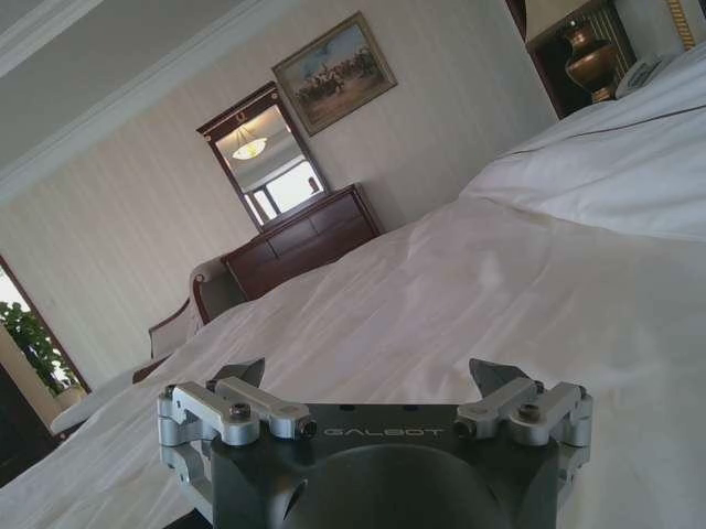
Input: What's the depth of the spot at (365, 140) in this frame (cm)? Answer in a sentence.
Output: The z-distance from the camera to the spot at (365, 140) is 340 centimeters.
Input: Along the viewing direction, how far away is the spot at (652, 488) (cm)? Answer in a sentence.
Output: From the lens, the spot at (652, 488) is about 20 centimeters away.
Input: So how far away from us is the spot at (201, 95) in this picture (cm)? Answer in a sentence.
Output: From the viewpoint of this photo, the spot at (201, 95) is 346 centimeters away.
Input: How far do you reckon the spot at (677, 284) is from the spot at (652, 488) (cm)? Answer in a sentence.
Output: The direct distance between the spot at (677, 284) and the spot at (652, 488) works out to 19 centimeters.
